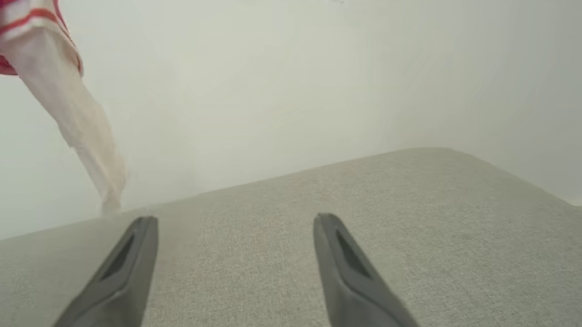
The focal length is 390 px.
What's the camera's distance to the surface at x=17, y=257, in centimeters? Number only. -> 41.5
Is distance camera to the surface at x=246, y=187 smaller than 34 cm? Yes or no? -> No
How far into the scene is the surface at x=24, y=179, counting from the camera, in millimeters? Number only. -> 636
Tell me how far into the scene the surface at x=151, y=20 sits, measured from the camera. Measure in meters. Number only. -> 0.617
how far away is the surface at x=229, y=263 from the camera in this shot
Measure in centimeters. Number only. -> 34.9
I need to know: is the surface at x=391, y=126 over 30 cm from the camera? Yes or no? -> Yes
